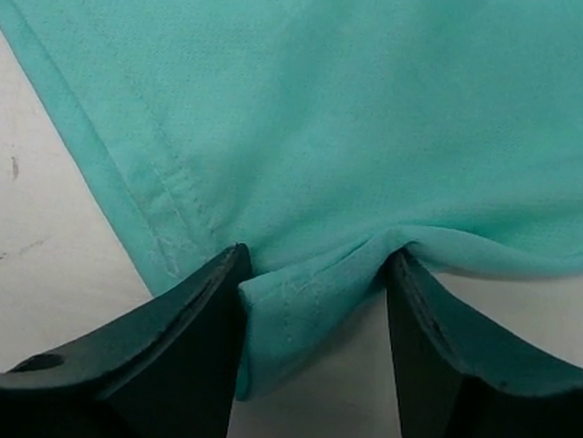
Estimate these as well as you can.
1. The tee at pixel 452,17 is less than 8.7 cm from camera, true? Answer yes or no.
no
